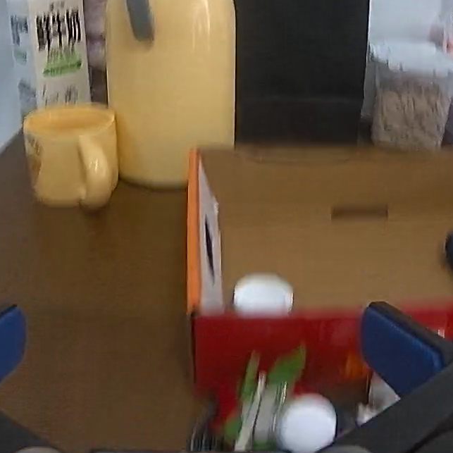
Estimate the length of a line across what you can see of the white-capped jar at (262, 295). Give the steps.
Physical size ≈ 4.4 cm
Endpoints: (232, 295), (293, 295)
Apparent size = 293 − 232 = 61 px
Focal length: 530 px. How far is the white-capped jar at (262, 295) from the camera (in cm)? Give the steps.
Depth = focal length × physical size ÷ apparent size = 530 × 4.4 ÷ 61 = 38.2 cm
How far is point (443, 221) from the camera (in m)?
0.482
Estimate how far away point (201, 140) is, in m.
0.550
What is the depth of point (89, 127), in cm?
55.3
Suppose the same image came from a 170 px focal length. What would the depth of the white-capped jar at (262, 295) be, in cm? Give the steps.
Depth = focal length × physical size ÷ apparent size = 170 × 4.4 ÷ 61 = 12.3 cm
